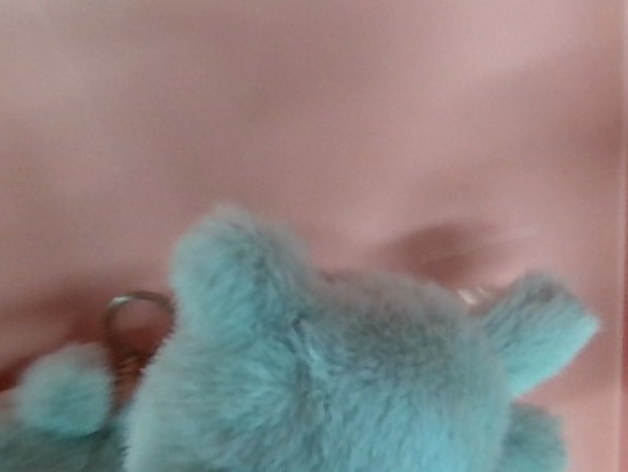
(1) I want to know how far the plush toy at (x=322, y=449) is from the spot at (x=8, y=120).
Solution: 132 mm
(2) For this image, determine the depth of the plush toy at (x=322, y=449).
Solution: 109 mm
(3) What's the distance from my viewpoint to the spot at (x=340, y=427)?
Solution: 111 mm
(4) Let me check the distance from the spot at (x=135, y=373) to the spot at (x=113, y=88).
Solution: 77 mm
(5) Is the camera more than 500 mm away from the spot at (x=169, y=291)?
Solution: no
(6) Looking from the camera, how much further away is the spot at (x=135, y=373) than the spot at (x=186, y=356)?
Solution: 79 mm
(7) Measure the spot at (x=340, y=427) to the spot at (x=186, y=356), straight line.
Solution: 29 mm
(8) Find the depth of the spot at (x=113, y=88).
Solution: 185 mm
